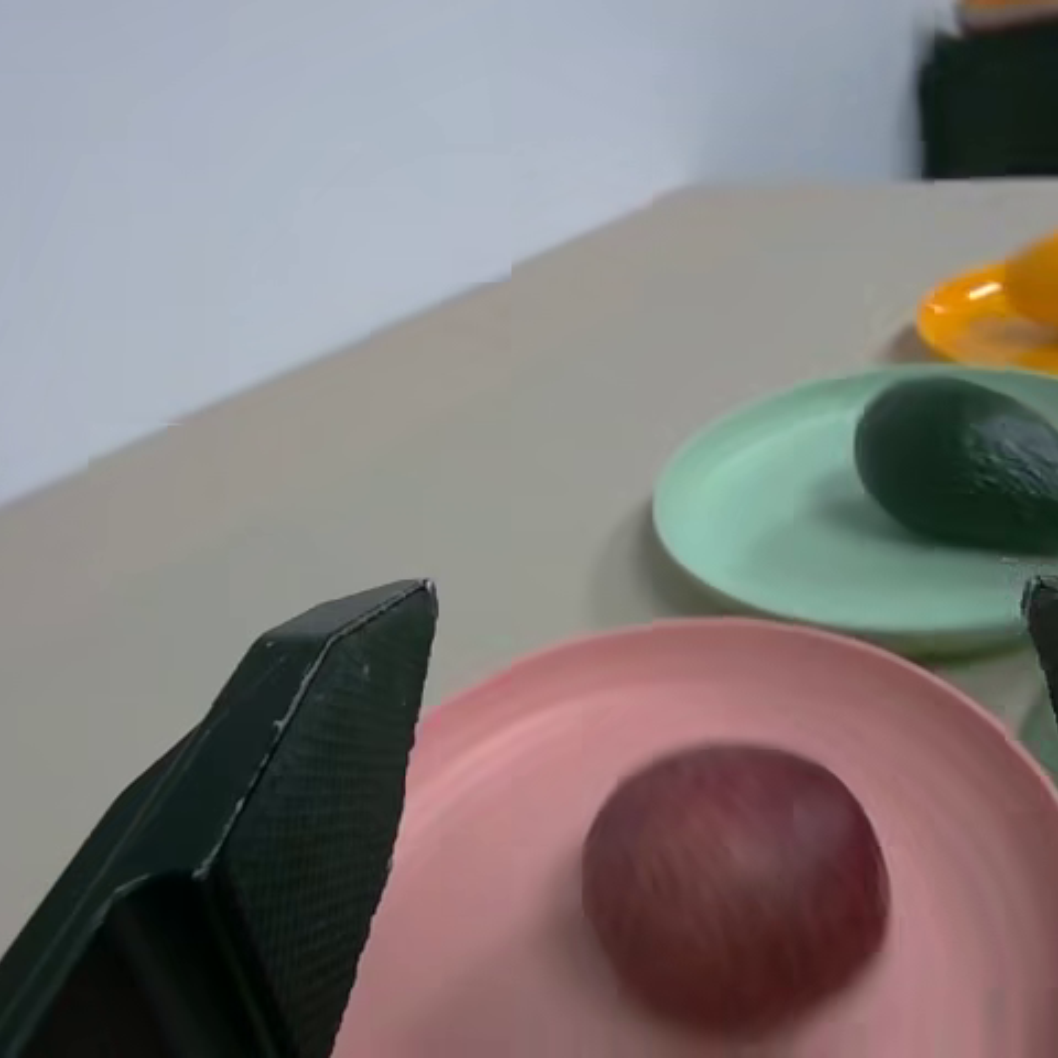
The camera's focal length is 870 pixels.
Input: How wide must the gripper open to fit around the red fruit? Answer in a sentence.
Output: The real width of the red fruit is roughly 6.0 cm.
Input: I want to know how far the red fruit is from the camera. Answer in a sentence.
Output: The estimated depth of the red fruit from the camera is 16.5 cm.
